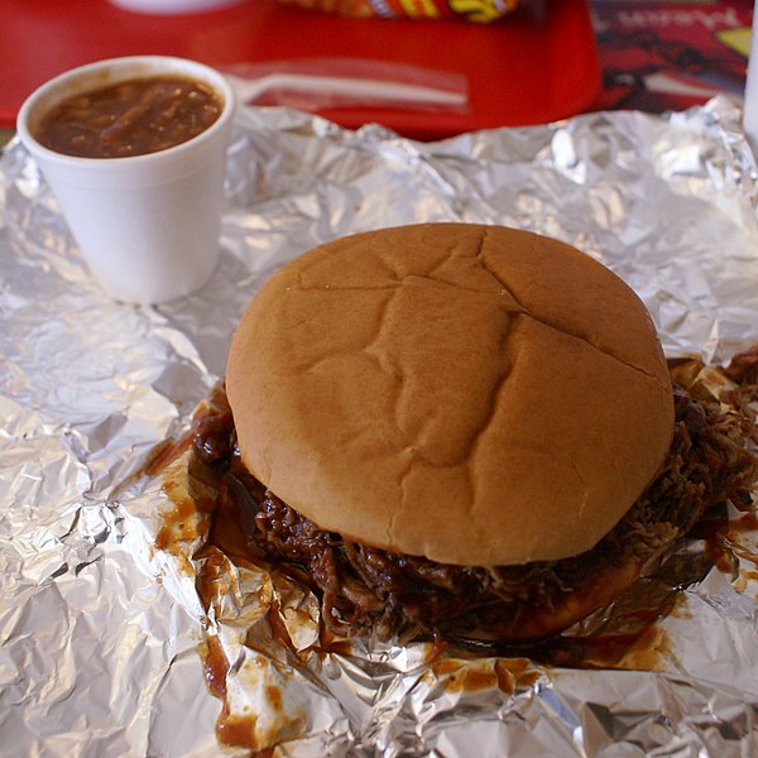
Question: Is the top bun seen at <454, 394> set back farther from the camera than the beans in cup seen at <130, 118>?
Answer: nope

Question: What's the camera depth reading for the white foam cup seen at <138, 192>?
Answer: It's roughly 0.411 m from the lens.

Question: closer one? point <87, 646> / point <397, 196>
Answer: It looks like point <87, 646> is nearer.

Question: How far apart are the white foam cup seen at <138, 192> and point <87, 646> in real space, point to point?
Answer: Roughly 0.144 m in a straight line.

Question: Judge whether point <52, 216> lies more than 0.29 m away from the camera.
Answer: yep

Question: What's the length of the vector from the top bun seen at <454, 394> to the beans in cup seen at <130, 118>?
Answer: About 0.159 m apart.

